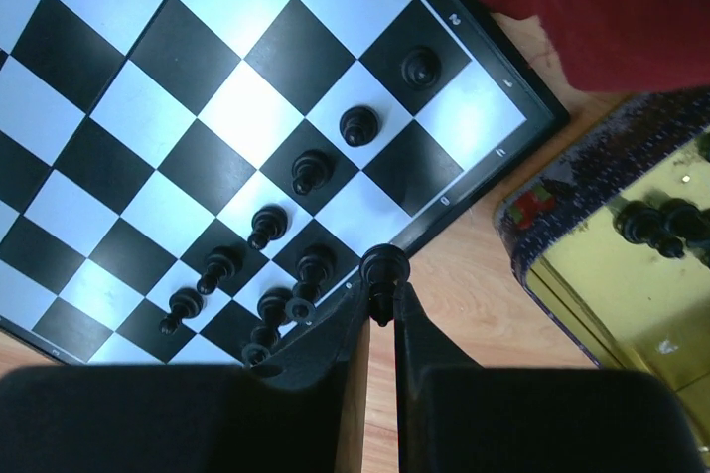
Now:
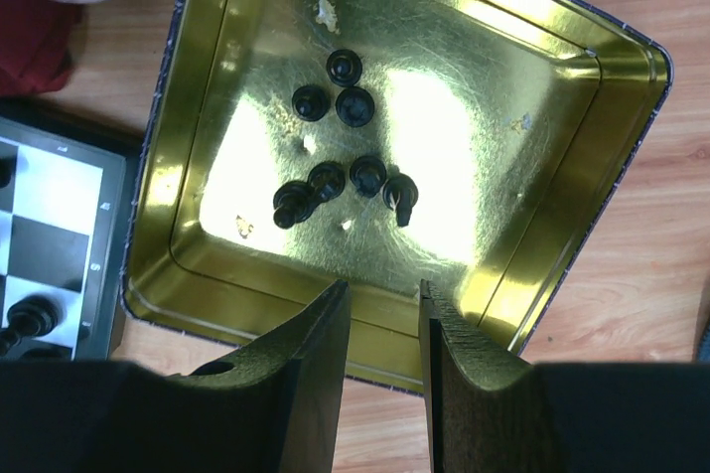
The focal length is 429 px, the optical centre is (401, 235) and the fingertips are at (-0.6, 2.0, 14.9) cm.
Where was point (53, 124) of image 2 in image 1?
[507, 46]
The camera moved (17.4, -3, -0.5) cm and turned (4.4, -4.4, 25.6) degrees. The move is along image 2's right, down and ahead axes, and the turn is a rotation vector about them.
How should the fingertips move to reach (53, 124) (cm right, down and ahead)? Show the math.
In image 1: (507, 46)
Lens distortion: small
With the camera's turn undone = (507, 46) rotated by (-4.4, 4.4, -25.6) degrees = (453, 47)
Parallax in x = 453 - 53 = 400 px
Pixels from centre = 453 - 401 = 52 px
Depth = (focal length * move right - pixels from centre * move ahead) / parallax = (429 * 17.4 - 52 * (-0.5)) / 400 = (7464.6 - (-26)) / 400 = 7490.6 / 400 = 18.7 cm
Right of the camera: about -15.4 cm
Down from the camera: about -4.9 cm
Offset = (right, down, depth) - fingertips = (-15.4, -4.9, 18.7) - (-0.6, 2.0, 14.9) = (-14.8, -6.9, 3.8) cm
Between the fingers? no
